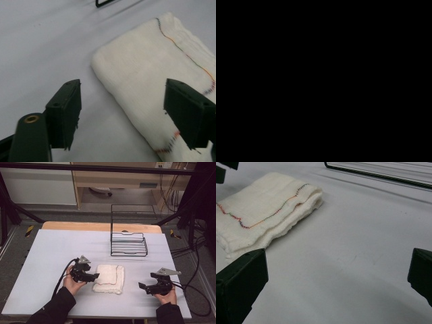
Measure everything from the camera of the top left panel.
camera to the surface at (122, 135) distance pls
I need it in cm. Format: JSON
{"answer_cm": 13.5}
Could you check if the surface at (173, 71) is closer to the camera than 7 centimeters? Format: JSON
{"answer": false}
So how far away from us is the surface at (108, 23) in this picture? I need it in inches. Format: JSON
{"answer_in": 7.9}
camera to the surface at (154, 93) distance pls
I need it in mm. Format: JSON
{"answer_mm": 141}
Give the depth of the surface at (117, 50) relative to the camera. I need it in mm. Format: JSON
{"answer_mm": 160}
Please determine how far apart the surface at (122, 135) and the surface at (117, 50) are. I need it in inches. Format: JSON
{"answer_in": 3.5}
